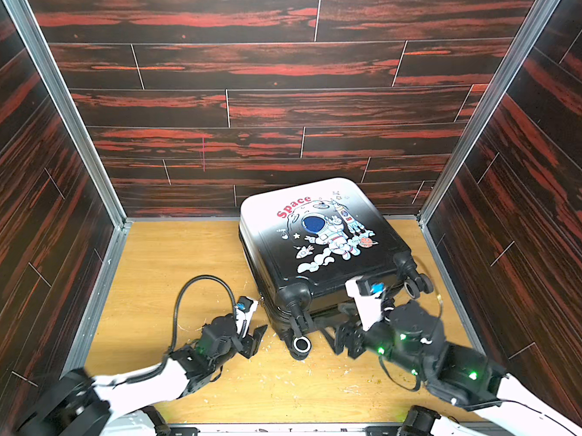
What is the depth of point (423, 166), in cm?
108.4
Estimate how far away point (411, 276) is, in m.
0.803
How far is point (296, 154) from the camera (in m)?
1.022
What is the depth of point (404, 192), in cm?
117.1
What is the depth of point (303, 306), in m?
0.781
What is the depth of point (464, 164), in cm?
103.2
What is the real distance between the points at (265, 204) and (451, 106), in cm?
60.7
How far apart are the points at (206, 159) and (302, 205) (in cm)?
35.6
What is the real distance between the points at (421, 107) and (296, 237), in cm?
52.1
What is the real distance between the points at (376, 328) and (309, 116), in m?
0.641
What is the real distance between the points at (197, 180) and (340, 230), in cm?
52.3
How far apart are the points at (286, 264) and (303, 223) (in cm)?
15.9
